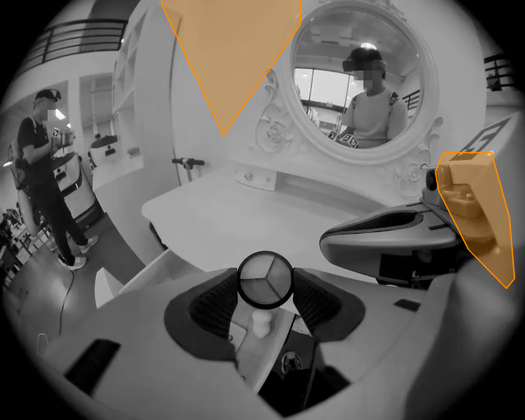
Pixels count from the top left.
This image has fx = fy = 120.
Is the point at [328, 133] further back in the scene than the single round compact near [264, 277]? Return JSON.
{"estimate": true}
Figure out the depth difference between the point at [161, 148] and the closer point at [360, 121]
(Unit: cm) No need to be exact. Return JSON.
{"estimate_cm": 36}
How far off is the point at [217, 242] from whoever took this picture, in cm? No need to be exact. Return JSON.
{"estimate_cm": 23}
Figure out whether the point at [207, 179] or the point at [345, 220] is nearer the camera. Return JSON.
{"estimate": "point at [345, 220]"}
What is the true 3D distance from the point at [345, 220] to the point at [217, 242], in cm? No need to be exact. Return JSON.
{"estimate_cm": 34}
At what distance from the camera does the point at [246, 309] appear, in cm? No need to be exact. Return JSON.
{"estimate_cm": 24}
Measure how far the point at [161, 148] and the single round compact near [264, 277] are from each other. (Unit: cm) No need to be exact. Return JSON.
{"estimate_cm": 102}
